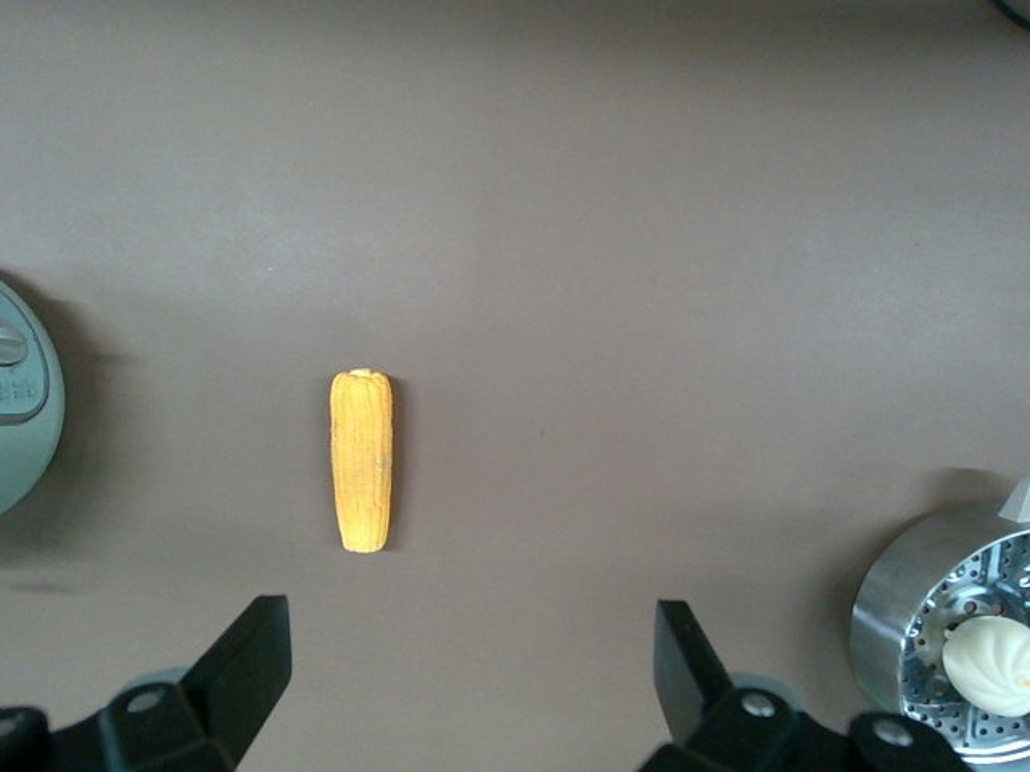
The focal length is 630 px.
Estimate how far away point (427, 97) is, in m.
0.533
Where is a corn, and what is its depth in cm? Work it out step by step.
Position in the image: (359, 394)
Opposite edges: (361, 370), (361, 552)
Size in pixels = 552 − 370 = 182 px
Real size ≈ 15.5 cm
Depth = focal length × real size ÷ size in pixels = 630 × 15.5 ÷ 182 = 53.7 cm
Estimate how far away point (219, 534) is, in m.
0.566
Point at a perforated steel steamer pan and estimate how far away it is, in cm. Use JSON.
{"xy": [906, 595], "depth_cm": 49.6}
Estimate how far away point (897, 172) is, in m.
0.525
